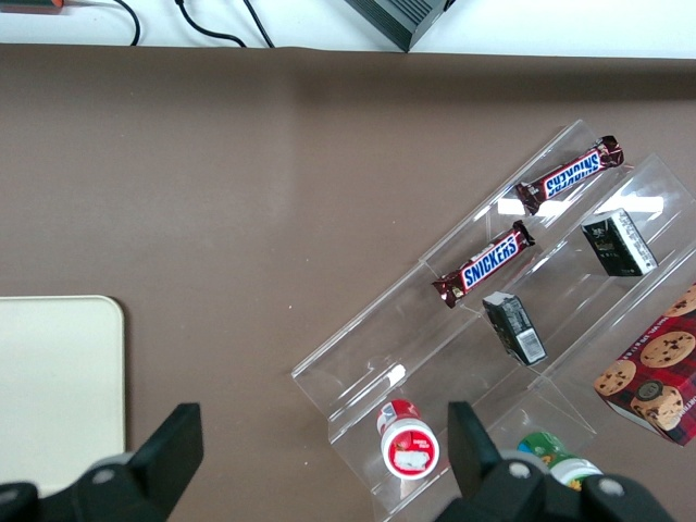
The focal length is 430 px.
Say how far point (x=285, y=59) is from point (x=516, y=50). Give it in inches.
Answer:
Straight-line distance, point (x=285, y=59) to point (x=516, y=50): 13.1 in.
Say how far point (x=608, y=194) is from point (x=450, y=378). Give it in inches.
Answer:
Straight-line distance, point (x=608, y=194) to point (x=450, y=378): 12.9 in.
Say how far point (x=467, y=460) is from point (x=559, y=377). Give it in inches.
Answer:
Straight-line distance, point (x=467, y=460) to point (x=559, y=377): 20.0 in.
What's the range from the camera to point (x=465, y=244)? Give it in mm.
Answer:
Measured from the camera, point (x=465, y=244) is 601 mm away.
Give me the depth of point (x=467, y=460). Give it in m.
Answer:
In this image, the depth of point (x=467, y=460) is roughly 0.121 m.
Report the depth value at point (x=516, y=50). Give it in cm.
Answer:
In this image, the depth of point (x=516, y=50) is roughly 63.0 cm.
